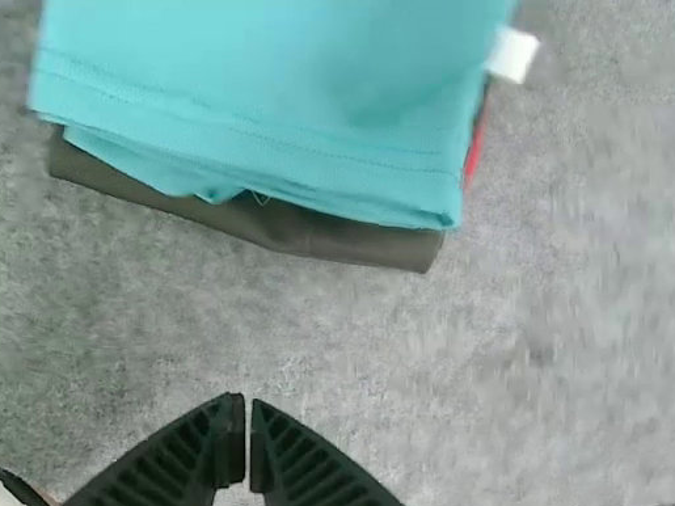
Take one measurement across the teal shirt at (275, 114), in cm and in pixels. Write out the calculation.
Physical span ~ 14.1 cm
Edge pixels: (41, 114), (473, 114)
Span in pixels = 473 - 41 = 432 px
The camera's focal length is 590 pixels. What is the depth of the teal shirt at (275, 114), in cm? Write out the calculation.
Distance from the camera = focal length * physical span / span in pixels = 590 * 14.1 / 432 = 19.3 cm
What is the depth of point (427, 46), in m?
0.188
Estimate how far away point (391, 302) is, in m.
0.275
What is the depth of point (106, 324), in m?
0.250
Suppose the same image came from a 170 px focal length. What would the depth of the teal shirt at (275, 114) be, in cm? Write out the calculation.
Distance from the camera = focal length * physical span / span in pixels = 170 * 14.1 / 432 = 5.5 cm
